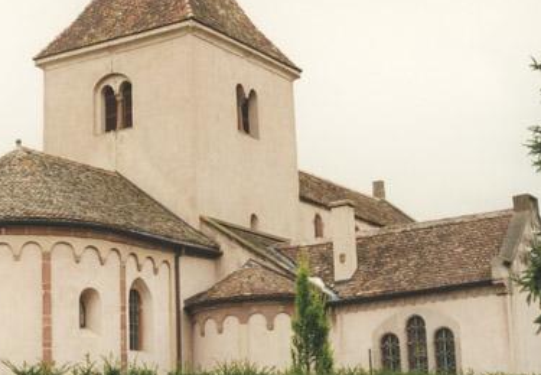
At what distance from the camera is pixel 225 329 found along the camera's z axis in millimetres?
31496

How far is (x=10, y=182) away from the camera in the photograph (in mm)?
30568

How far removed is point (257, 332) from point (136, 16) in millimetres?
12242

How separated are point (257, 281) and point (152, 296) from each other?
9.41 feet

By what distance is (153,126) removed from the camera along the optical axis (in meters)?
36.5

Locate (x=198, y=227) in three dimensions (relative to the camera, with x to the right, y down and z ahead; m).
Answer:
(-2.17, 1.19, 35.00)

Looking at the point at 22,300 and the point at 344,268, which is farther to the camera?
the point at 344,268

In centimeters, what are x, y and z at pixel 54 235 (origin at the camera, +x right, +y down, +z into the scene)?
(-541, 120, 2913)

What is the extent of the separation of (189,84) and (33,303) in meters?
10.1

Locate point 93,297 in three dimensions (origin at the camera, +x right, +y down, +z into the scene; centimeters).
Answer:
(-456, 283, 3000)

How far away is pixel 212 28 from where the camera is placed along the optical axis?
121 feet

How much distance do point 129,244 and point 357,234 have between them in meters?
7.77

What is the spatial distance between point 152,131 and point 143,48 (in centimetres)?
282

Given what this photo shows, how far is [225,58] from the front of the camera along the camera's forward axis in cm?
3762

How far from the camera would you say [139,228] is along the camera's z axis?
31.4 meters

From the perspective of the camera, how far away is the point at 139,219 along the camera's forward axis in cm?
3250

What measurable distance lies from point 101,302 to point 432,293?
9.00 metres

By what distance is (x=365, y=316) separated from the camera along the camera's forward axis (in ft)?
108

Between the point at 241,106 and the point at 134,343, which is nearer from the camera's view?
the point at 134,343

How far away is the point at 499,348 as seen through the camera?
30885 millimetres

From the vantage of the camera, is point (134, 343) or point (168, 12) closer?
point (134, 343)
